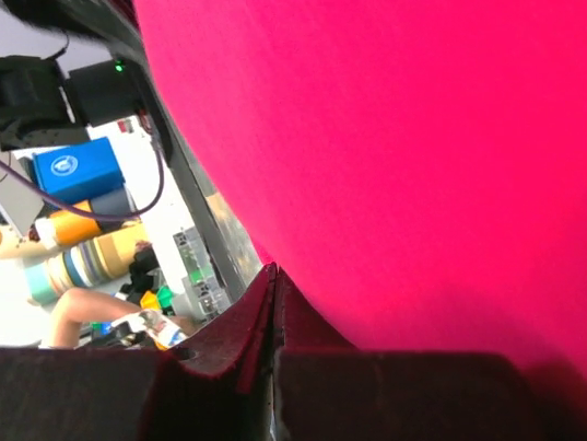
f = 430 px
(1) Estimate the camera's range to the spot at pixel x=85, y=253. No need to be exact.
Solution: 2598 mm.
(2) Are the camera and the spot at pixel x=384, y=70 separated by more than 30 mm? (Y/N)
Solution: Y.
(3) How far into the scene is the spot at pixel x=124, y=236, counting from the camera? No need to be exact.
Solution: 2650 mm.
(4) Straight-line distance, the spot at pixel x=85, y=253 to the spot at pixel x=356, y=136? No need to be exact.
Solution: 2829 mm.
(5) Does the spot at pixel x=161, y=146 lie farther from the camera than the spot at pixel x=356, y=136? (Y/N)
Solution: Y.
(6) Give me the range from the camera to the spot at pixel x=107, y=204. No need to be exact.
Solution: 2695 mm.
(7) Are the camera and the spot at pixel x=328, y=332 separated by more than 200 mm? (Y/N)
Solution: N.
(8) dist the spot at pixel x=161, y=146 to the spot at pixel x=384, y=70? No need to be exact.
Solution: 413 mm.
